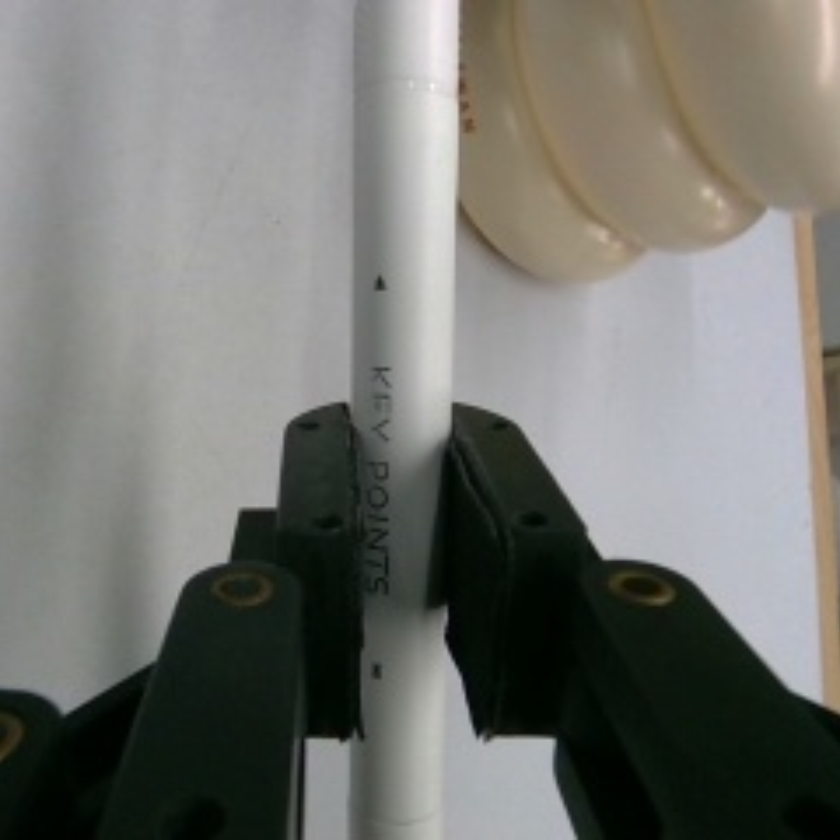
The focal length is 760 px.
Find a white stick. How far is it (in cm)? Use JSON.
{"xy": [390, 743], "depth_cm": 8.7}
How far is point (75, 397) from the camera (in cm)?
14.1
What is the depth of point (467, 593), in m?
0.082
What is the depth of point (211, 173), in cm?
16.7
